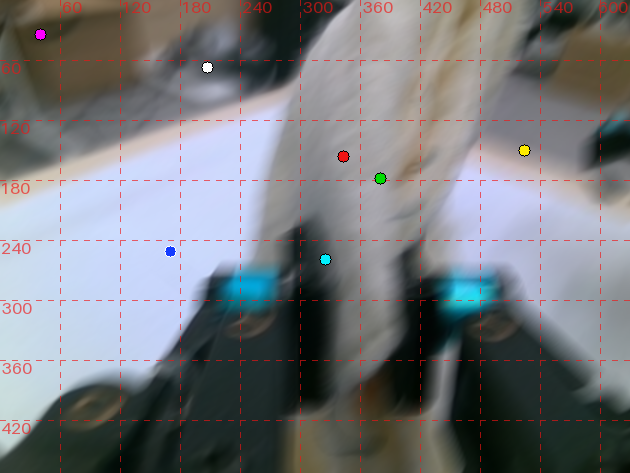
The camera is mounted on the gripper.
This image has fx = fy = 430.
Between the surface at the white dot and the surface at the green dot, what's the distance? around 99.8 inches
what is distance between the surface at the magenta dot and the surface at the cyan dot around 92.9 inches
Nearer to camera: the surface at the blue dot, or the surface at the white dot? the surface at the blue dot
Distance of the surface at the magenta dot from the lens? around 74.0 inches
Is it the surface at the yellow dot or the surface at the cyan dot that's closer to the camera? the surface at the cyan dot
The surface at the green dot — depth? around 3.5 inches
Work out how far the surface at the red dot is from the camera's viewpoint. around 3.6 inches
